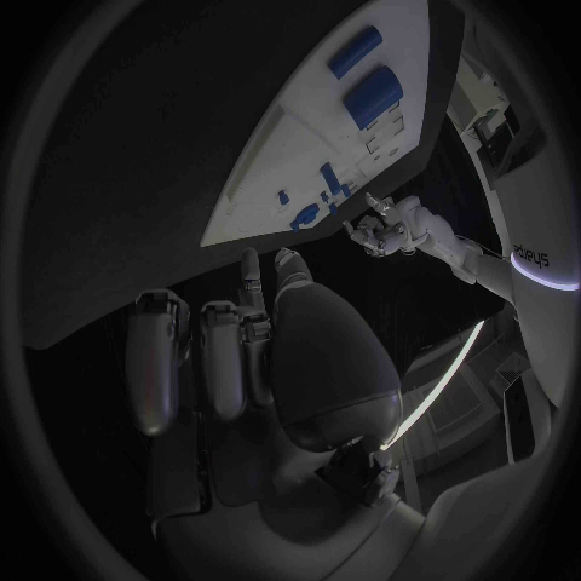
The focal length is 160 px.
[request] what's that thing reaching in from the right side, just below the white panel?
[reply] it's a robot arm with a jointed, fingered hand.
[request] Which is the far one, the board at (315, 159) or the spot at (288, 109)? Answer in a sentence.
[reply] It would be the board at (315, 159).
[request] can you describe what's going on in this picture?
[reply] it's a dim, fisheye view with a robot hand's dark grey fingers in the foreground. behind them is a white board on a dark surface with blue pieces on it, and another robot hand reaches in near its edge. part of a pale robot body with a glowing light strip shows on the right.
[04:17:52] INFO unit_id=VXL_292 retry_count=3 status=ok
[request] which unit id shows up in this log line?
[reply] the unit id is VXL_292.
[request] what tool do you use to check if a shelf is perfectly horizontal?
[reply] a spirit level
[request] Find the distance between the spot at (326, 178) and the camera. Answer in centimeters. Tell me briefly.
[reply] 21.3 centimeters from the camera.
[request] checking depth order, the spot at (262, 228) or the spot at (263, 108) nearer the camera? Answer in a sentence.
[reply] The spot at (263, 108) is nearer the lens.
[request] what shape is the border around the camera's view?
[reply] it's roughly round, with dark curved edges.
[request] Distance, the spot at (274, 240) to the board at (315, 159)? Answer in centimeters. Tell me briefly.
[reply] 27.8 centimeters or so.
